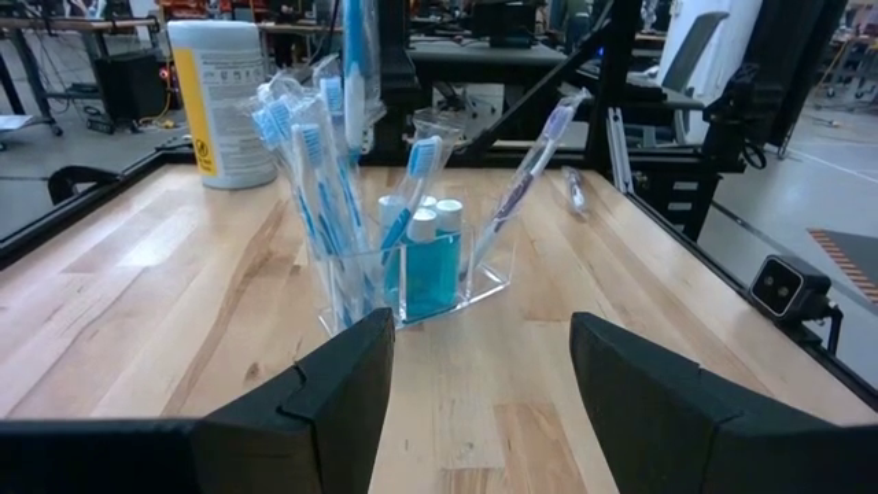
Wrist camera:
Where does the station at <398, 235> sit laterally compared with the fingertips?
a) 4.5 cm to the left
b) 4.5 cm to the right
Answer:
a
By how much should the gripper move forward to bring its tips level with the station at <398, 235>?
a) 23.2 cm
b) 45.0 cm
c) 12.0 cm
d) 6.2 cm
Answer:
a
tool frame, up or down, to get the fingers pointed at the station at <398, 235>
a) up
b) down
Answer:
b
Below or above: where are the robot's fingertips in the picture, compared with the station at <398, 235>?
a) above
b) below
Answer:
b
